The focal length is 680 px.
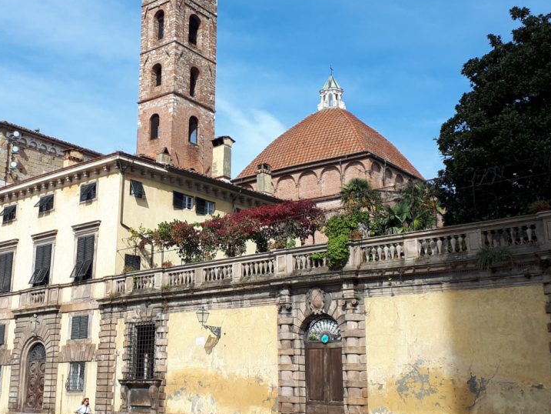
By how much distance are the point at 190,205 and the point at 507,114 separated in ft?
46.3

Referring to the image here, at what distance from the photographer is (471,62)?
2714 cm

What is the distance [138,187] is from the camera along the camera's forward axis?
28.5 meters

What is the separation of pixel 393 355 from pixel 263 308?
4.70 meters

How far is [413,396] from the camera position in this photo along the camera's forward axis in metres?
18.6

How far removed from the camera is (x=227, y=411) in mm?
22165

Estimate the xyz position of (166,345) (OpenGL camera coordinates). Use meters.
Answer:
(-3.94, -4.98, -24.47)

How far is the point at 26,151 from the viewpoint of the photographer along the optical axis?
35913 mm

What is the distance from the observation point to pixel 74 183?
29.8m

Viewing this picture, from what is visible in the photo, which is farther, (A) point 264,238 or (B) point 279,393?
(A) point 264,238

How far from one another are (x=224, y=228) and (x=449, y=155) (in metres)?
8.97

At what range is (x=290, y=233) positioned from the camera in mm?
26969

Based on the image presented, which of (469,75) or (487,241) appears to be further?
(469,75)

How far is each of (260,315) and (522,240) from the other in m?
8.49

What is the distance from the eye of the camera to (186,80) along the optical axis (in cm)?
4338

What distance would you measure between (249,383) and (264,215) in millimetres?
6990

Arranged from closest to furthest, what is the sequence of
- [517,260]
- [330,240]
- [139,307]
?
1. [517,260]
2. [330,240]
3. [139,307]

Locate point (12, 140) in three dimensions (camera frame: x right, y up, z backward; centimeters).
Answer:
(-1381, 349, -3520)

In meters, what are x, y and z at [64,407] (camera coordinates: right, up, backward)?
(-8.54, -8.09, -27.19)

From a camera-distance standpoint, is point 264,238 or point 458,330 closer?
point 458,330

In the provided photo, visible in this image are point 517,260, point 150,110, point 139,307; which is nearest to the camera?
point 517,260

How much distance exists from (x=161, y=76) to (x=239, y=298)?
955 inches

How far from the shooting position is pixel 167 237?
26839 mm
